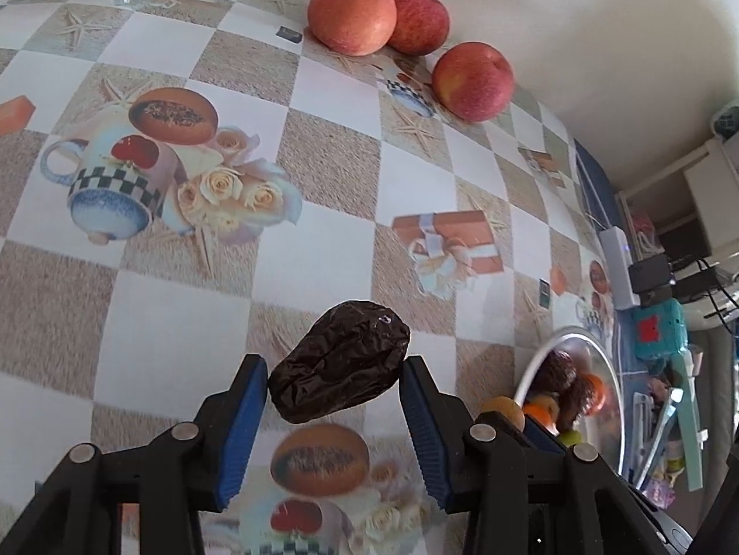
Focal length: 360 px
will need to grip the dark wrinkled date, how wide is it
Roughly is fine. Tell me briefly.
3 cm, roughly.

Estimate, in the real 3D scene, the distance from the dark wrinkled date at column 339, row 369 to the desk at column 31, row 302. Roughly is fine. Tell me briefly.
Roughly 14 cm in a straight line.

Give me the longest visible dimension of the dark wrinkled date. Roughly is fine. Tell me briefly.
6 cm, roughly.

